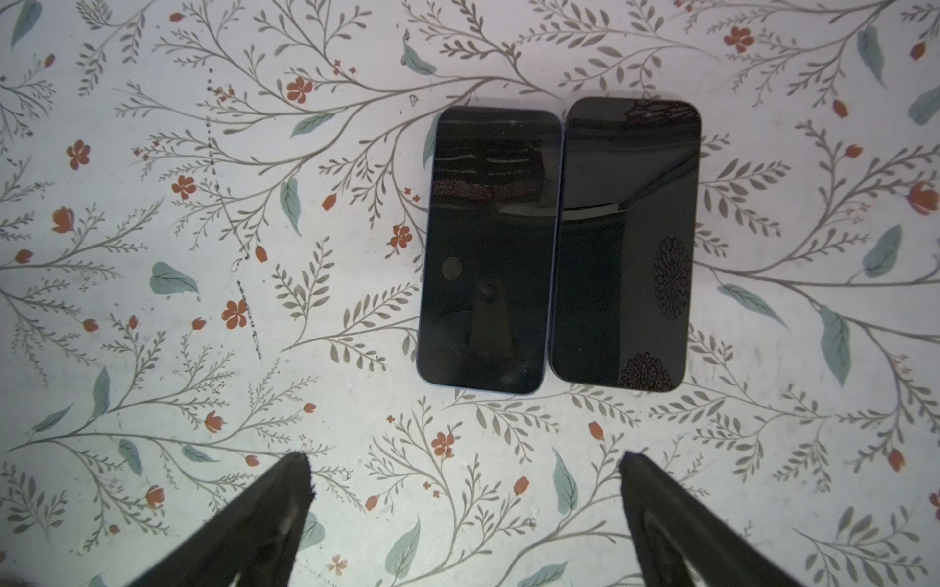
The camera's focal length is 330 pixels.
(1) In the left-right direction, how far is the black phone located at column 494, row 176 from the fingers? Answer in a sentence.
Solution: The lateral move that lines the hand up with the black phone located at column 494, row 176 is 1.4cm right.
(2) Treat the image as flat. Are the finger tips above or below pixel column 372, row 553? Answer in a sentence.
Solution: In the image, the finger tips are above pixel column 372, row 553.
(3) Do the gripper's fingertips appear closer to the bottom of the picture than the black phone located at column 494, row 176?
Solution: Yes.
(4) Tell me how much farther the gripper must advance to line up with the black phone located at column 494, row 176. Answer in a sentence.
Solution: In the gripper's forward direction, the gap from the tips to the black phone located at column 494, row 176 measures 13.1cm.
